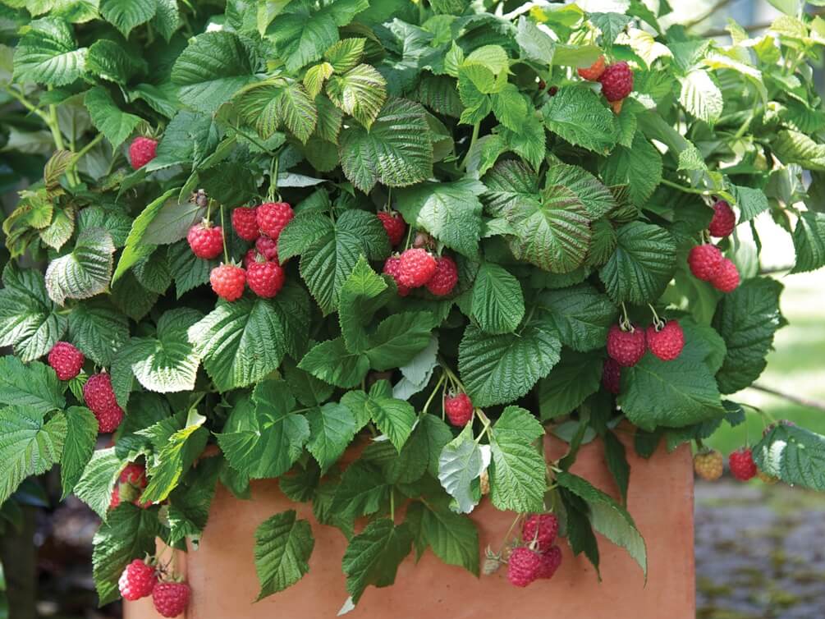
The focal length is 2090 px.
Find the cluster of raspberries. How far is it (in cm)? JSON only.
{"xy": [638, 348], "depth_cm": 127.7}
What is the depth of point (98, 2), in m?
1.34
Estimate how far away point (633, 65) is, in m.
1.29
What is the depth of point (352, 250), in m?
1.24
